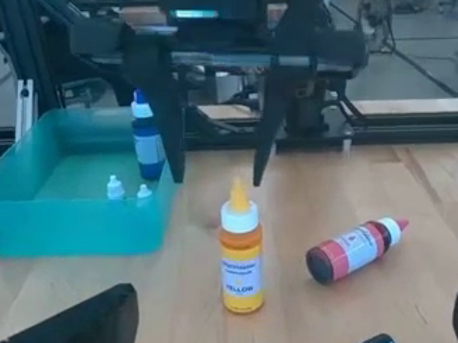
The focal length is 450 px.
Q: Tell the distance of the fingers tips to the bottle at <346, 253>. Use centimetres.
A: 29.7 centimetres
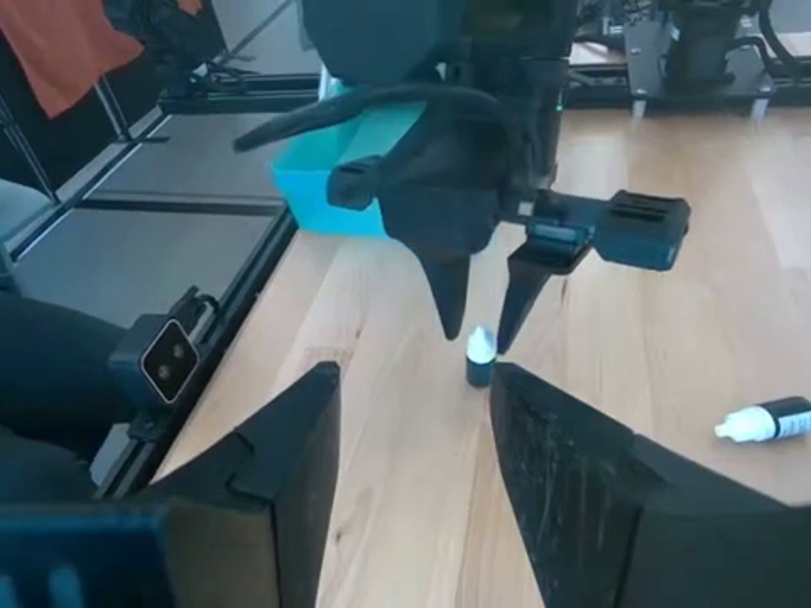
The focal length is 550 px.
Q: Tell the distance of the fingers tips to the small bottle at <779, 419>. Use centimetres.
A: 27.3 centimetres
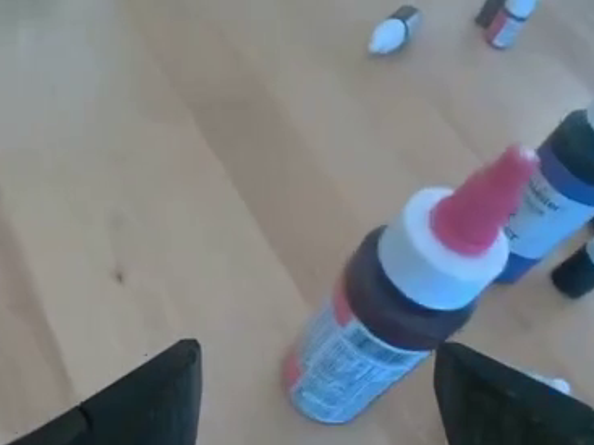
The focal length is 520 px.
Q: Tell the distance of the fingers tips to the bottle at <423, 267>. Use centimetres.
A: 3.3 centimetres
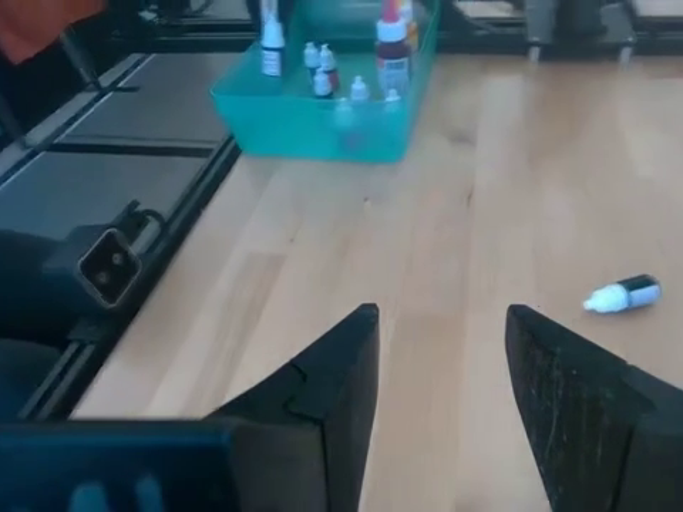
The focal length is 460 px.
Q: Tell the distance of the fingers tips to the small white-capped bottle at <633, 292>. Use centimetres.
A: 23.6 centimetres
